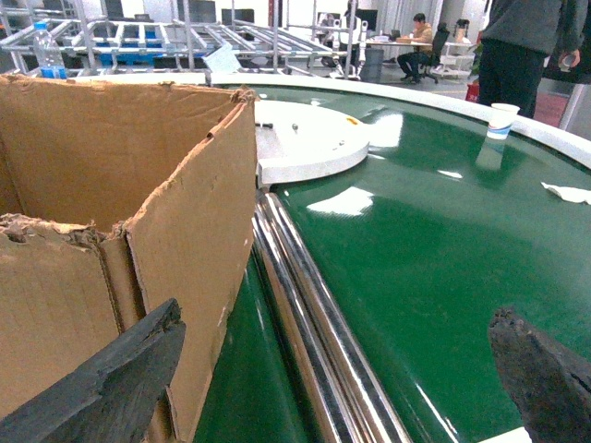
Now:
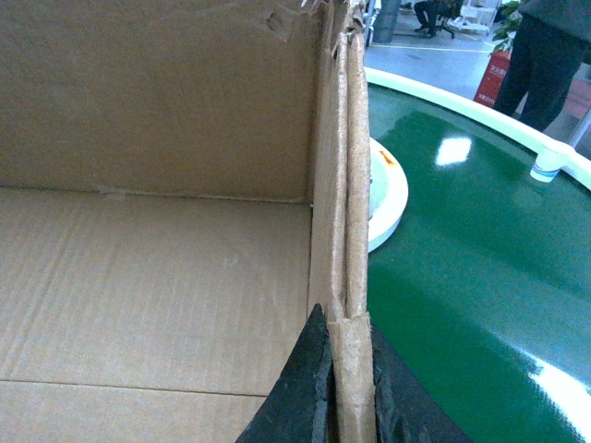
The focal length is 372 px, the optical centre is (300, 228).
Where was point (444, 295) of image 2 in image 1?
[405, 202]
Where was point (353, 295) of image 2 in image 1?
moved
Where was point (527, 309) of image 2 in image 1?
[478, 208]
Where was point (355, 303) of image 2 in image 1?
moved
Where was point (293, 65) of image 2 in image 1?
out of view
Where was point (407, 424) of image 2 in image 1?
on the gripper
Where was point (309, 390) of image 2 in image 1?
on the gripper
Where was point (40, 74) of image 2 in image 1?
out of view
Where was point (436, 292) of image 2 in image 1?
[397, 200]
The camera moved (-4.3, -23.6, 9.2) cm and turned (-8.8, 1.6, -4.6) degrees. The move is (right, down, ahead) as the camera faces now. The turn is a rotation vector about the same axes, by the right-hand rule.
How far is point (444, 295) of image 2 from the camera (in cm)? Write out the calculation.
In image 1: (405, 202)
Lens distortion: small
With the camera's turn undone = (405, 202) rotated by (8.8, -1.6, 4.6) degrees = (400, 152)
Shift in y = 152 - 295 = -143 px
Pixels from centre = 152 - 228 = -76 px
Depth = (focal length * move down - pixels from centre * move ahead) / shift = (372 * (-23.6) - (-76) * 9.2) / (-143) = (-8779.2 - (-699.2)) / (-143) = -8080 / (-143) = 56.5 cm
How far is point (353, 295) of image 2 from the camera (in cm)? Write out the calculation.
In image 1: it moved, so can't triangulate
Depth by eye ≈ 7.9 cm
